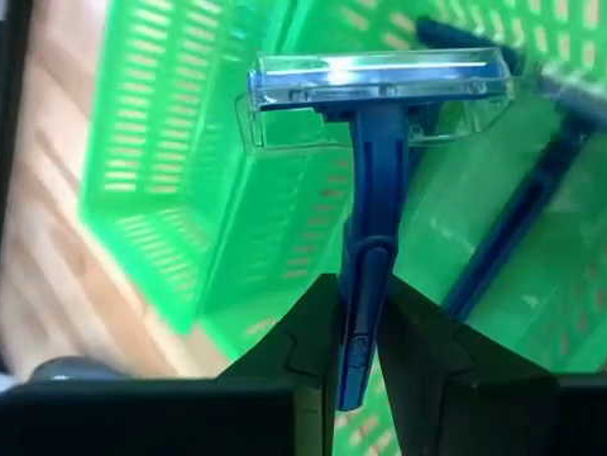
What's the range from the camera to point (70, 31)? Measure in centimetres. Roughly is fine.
roughly 34 centimetres
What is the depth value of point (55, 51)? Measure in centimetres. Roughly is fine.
roughly 37 centimetres
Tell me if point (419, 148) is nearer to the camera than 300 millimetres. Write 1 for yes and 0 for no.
1
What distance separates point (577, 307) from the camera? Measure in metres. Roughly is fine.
roughly 0.12 metres
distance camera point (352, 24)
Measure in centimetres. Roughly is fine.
roughly 13 centimetres
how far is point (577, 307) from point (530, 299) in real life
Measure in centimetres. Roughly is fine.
roughly 2 centimetres
